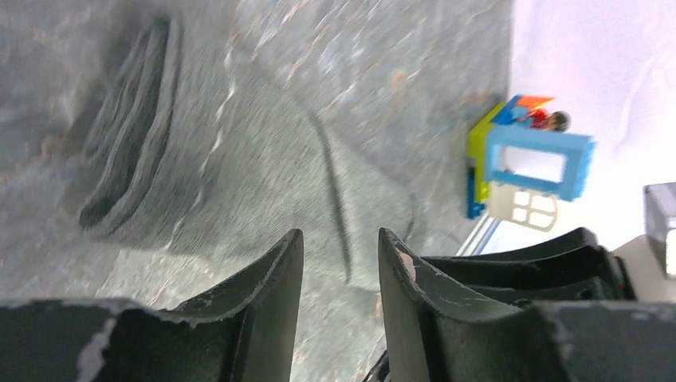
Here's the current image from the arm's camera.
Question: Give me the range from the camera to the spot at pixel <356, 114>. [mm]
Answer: I'd estimate 241 millimetres.

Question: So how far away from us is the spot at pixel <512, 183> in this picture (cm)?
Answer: Maybe 39.6 centimetres.

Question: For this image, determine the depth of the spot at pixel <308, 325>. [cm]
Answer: I'd say 25.9 centimetres.

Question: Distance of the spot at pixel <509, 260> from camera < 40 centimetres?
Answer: Yes

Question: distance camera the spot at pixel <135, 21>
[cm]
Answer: About 13.1 centimetres.

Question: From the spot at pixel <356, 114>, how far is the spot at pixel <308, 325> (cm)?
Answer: It's about 16.0 centimetres.

